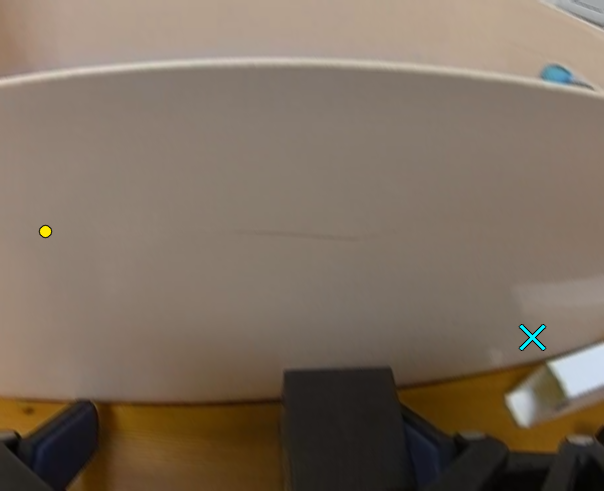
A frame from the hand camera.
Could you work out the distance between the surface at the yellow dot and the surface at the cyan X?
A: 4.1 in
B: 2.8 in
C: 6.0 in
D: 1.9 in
C
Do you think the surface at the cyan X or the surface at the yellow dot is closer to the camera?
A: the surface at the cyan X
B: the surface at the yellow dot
B
